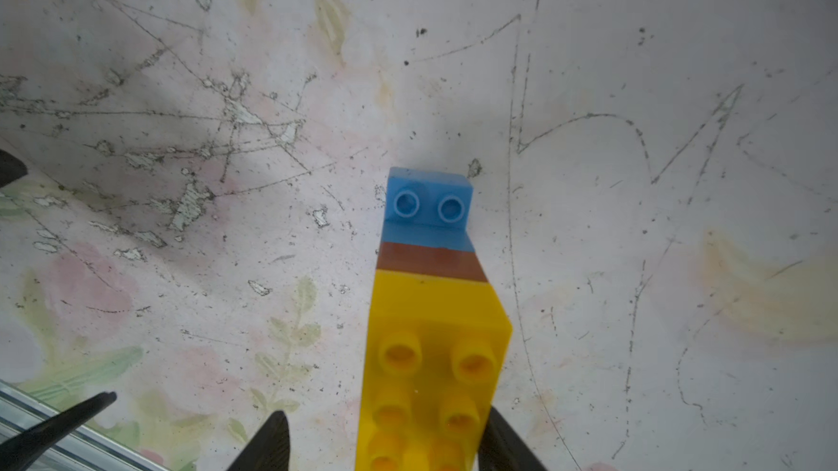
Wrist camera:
Question: Across and up/down, how far is the long yellow brick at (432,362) from where the TCP is pointing (millimetres)?
Answer: 12 millimeters to the right / 29 millimeters up

